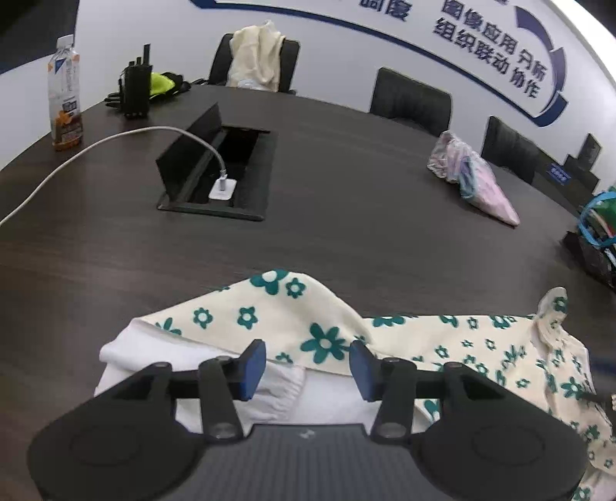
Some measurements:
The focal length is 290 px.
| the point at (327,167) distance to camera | 43 cm |
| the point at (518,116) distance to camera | 210 cm |
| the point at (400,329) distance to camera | 22 cm |
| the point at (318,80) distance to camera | 205 cm |
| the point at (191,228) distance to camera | 27 cm |
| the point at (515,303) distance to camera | 32 cm |
